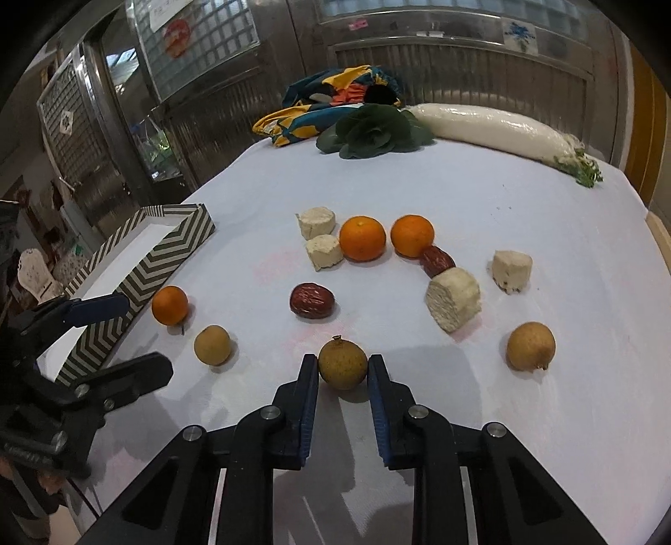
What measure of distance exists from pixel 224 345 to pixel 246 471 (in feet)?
0.345

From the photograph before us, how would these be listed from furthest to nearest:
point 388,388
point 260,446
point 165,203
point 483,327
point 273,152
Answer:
1. point 165,203
2. point 273,152
3. point 483,327
4. point 388,388
5. point 260,446

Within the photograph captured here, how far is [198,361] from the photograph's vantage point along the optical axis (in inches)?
6.18

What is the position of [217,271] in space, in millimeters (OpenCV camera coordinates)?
(-109, -23, 217)

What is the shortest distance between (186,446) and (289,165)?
395 millimetres

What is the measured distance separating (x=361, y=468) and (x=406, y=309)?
0.095m

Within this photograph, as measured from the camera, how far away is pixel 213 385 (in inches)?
5.63

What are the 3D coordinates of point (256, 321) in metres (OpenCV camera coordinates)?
(-0.055, 0.017, 0.170)

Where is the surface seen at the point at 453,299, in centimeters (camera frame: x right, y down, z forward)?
(5.9, 0.1, 12.2)

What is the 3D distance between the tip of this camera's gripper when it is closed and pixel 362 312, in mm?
43

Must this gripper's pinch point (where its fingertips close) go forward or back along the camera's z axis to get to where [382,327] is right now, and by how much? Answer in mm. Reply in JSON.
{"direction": "forward", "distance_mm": 21}

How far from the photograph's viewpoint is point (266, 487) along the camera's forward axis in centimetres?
4.8

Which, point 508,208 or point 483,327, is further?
point 508,208

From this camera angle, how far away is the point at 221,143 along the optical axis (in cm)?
79.5

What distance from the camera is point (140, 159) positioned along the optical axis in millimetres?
1266

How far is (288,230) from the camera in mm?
235

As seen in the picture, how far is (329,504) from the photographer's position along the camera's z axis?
91 millimetres

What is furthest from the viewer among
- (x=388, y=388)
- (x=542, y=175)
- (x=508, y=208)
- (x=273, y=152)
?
(x=273, y=152)

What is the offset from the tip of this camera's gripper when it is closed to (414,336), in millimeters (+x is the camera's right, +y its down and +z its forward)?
(43, -14, 12)

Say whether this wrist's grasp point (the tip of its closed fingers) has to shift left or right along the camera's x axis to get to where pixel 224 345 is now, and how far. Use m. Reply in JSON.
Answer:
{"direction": "left", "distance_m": 0.070}

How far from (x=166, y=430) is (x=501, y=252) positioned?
251 millimetres

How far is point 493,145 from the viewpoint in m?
0.294

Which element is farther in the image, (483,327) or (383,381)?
(483,327)

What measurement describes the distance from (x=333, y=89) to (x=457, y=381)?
0.598 m

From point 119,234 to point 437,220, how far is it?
46.6 cm

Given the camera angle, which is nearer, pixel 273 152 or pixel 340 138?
pixel 340 138

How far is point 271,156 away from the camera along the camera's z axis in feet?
1.400
